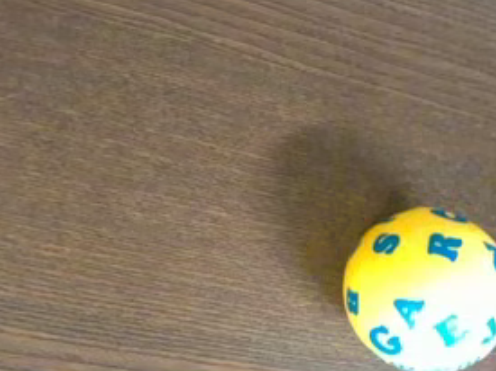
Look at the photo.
1. If the camera rolled a half turn around its lens axis, which side of the image would the yellow ball be on, right or left?
A) left B) right
A) left
2. If I pad the canvas so the yellow ball ends up centred, which side needs the extra padding, left or right?
A) left B) right
B) right
